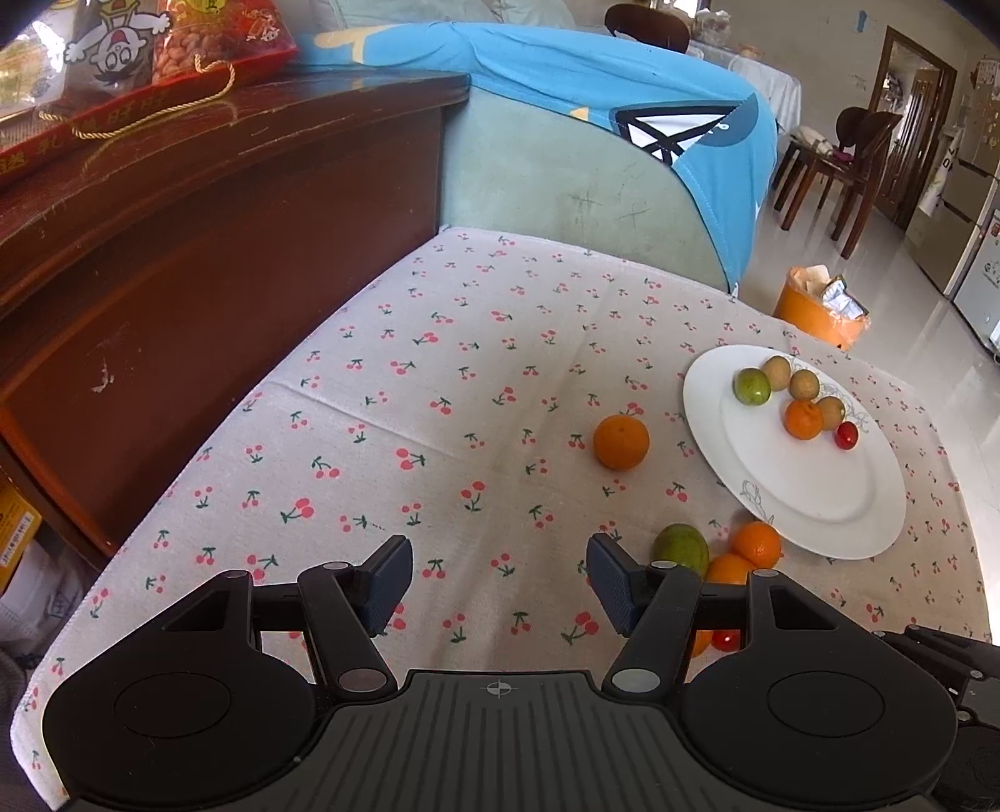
direction to move the orange at pixel (619, 438) to reach the white plate at pixel (835, 503), left or right: right
The orange at pixel (619, 438) is offset from the green fruit at pixel (682, 545), in the camera's directions, by 2 centimeters left, 5 centimeters up and 5 centimeters forward.
